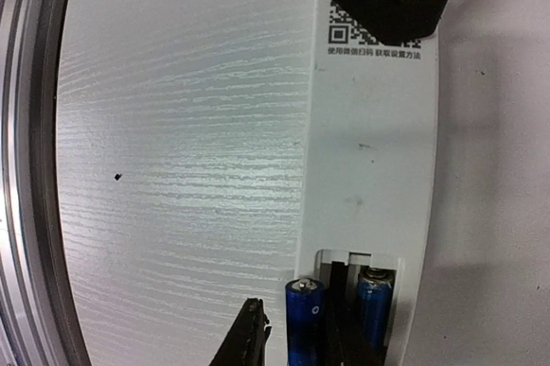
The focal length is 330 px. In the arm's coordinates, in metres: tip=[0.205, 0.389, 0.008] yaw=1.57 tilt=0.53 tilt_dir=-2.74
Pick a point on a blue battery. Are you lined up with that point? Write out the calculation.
Blue battery: pixel (306, 291)
Where the gripper would land: (294, 312)
Gap right in the picture: about 0.007 m
Gap up in the picture: about 0.015 m
Picture right, in the arm's axes = (cos(yaw), sin(yaw)) = (cos(1.57), sin(1.57)) = (0.001, 1.000)
Picture up, in the arm's axes = (-sin(yaw), cos(yaw)) = (-1.000, 0.001)
Move = gap right * picture right + gap up * picture up = 0.007 * (0.001, 1.000) + 0.015 * (-1.000, 0.001) = (-0.015, 0.007) m
Goal = tip + move = (0.205, 0.389) + (-0.015, 0.007) = (0.190, 0.396) m
Length of the move = sqrt((-0.015)^2 + 0.007^2) = 0.017 m
Lined up (within 0.02 m)? 0.017 < 0.02, so yes
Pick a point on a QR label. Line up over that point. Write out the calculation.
QR label: pixel (345, 31)
Where the gripper would land: (294, 312)
Gap right in the picture: about 0.017 m
Gap up in the picture: about 0.083 m
Picture right, in the arm's axes = (cos(yaw), sin(yaw)) = (cos(1.57), sin(1.57)) = (0.001, 1.000)
Picture up, in the arm's axes = (-sin(yaw), cos(yaw)) = (-1.000, 0.001)
Move = gap right * picture right + gap up * picture up = 0.017 * (0.001, 1.000) + 0.083 * (-1.000, 0.001) = (-0.083, 0.017) m
Goal = tip + move = (0.205, 0.389) + (-0.083, 0.017) = (0.122, 0.406) m
Length of the move = sqrt((-0.083)^2 + 0.017^2) = 0.085 m
Lined up to begin with (within 0.02 m)? 0.085 >= 0.02, so no
